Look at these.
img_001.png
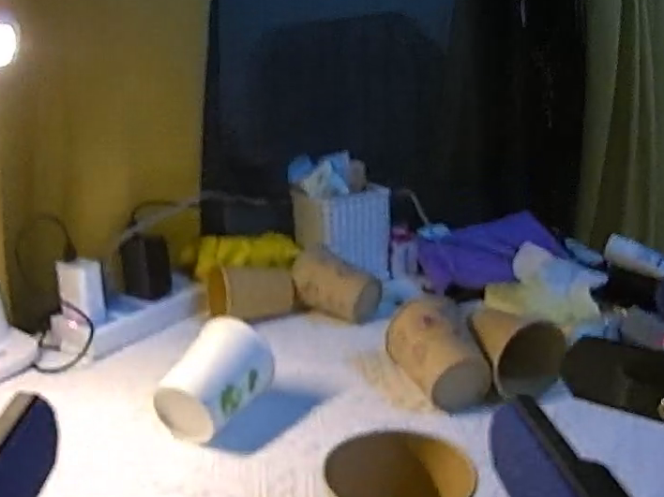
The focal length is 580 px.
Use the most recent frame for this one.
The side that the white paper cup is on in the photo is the left.
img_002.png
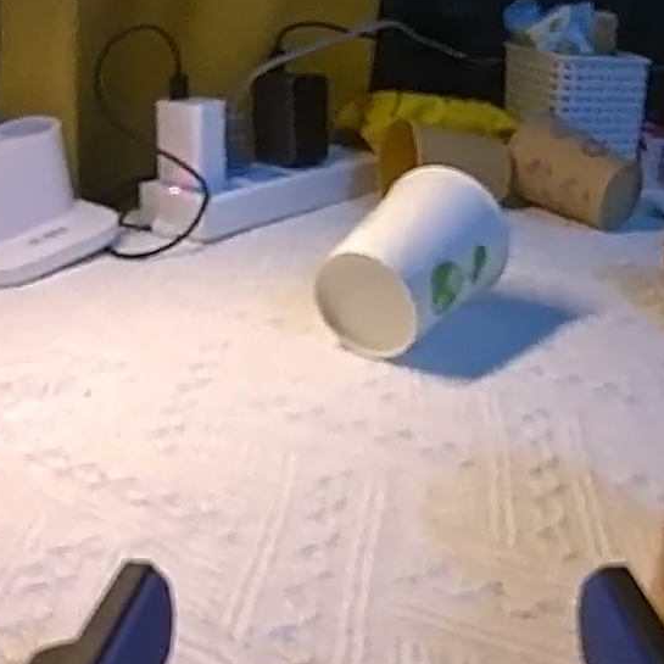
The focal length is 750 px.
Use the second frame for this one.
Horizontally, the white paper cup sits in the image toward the right.
